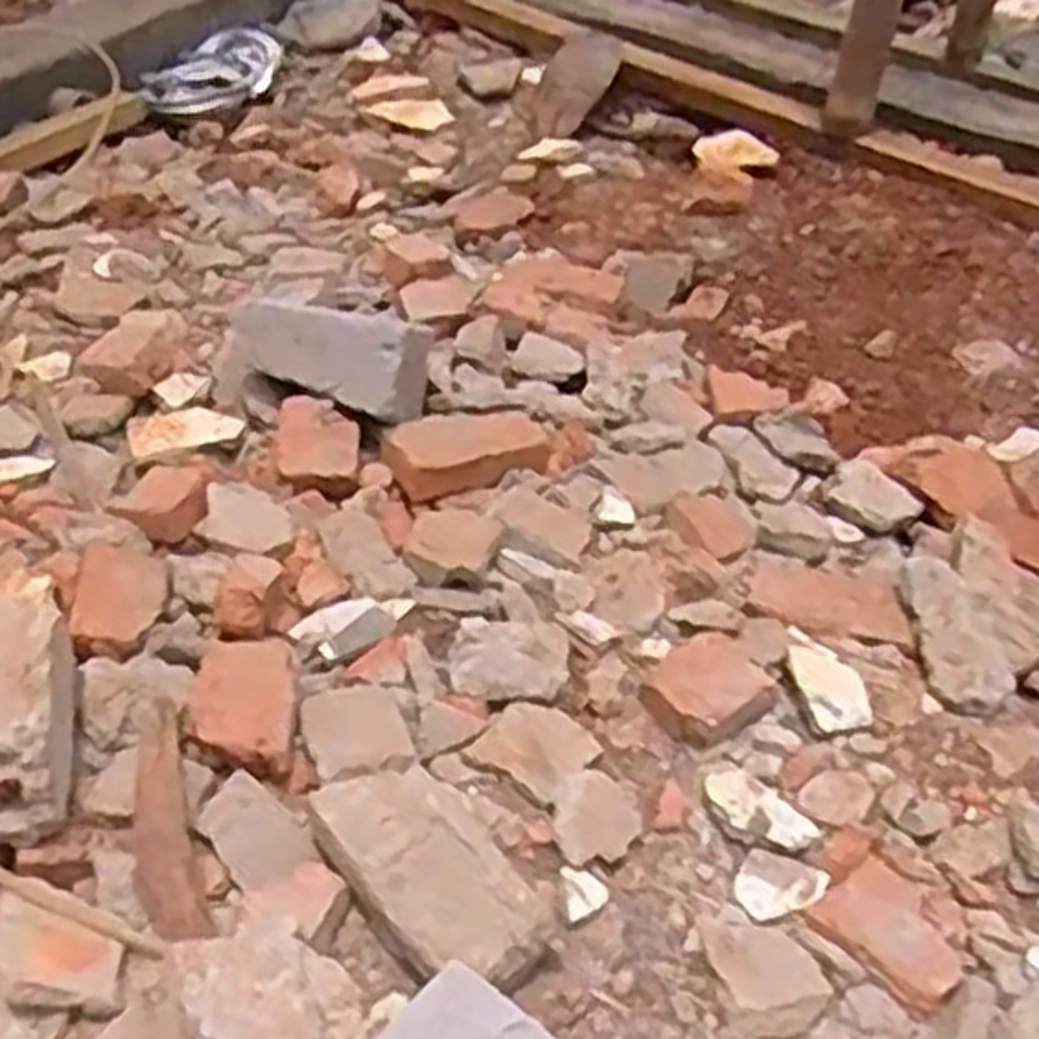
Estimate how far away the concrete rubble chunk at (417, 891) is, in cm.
93.4
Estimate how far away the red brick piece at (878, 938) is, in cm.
93.5
